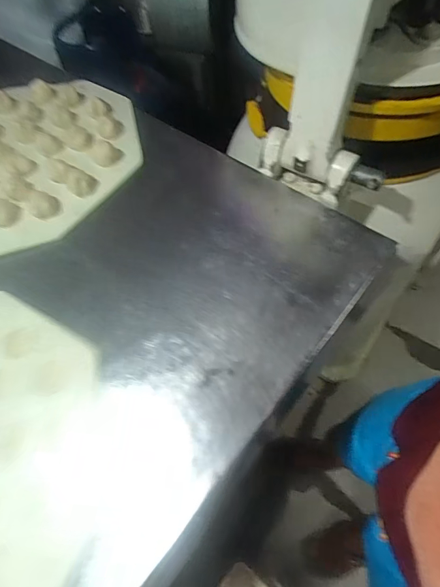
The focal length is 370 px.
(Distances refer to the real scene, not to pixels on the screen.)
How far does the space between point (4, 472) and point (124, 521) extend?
0.475ft

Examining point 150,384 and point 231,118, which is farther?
point 231,118

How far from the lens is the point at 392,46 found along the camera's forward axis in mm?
511

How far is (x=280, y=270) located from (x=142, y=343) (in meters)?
0.21

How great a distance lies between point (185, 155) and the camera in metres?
0.66

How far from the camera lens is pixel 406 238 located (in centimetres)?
68.8

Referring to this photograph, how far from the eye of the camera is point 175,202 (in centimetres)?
59.0

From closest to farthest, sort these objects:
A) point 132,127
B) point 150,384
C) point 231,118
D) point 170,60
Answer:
1. point 150,384
2. point 132,127
3. point 170,60
4. point 231,118

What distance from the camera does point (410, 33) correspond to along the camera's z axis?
1.712 ft

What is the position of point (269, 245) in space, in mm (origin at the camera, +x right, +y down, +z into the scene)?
(72, -70, 542)

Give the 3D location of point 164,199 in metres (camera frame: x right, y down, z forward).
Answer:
(-0.087, -0.148, 0.591)

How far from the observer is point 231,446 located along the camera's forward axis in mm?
414

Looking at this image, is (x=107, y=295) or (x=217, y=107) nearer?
(x=107, y=295)

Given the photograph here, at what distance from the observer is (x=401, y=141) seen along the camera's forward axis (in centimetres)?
58.0

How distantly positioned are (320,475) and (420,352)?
0.52 meters

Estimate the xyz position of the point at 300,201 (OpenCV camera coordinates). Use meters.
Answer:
(0.126, -0.144, 0.585)

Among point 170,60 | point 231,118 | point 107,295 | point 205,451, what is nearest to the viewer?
point 205,451

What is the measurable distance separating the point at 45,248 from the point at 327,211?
0.43 m

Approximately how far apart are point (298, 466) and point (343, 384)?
29.3cm

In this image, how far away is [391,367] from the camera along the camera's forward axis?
1.22 meters

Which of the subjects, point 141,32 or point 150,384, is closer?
point 150,384

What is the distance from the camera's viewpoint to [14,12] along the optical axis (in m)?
1.00

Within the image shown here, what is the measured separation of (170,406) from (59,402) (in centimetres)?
13.5
